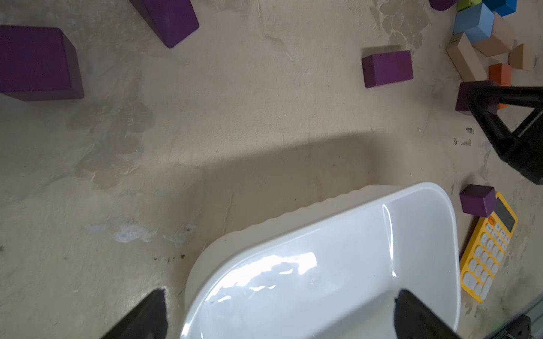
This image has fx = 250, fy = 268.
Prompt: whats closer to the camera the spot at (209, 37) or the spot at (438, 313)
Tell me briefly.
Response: Closer: the spot at (209, 37)

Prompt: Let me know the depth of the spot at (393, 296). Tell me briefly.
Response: 284 mm from the camera.

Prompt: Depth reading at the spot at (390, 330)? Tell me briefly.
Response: It's about 261 mm away.

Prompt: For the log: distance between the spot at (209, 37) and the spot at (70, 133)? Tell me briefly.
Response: The distance is about 109 mm.

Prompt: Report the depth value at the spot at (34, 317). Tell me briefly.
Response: The depth is 160 mm.

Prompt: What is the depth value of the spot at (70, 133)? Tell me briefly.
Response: Close to 160 mm.

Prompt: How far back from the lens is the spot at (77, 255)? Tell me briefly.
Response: The depth is 166 mm.

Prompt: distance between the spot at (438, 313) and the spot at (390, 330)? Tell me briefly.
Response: They're about 50 mm apart.

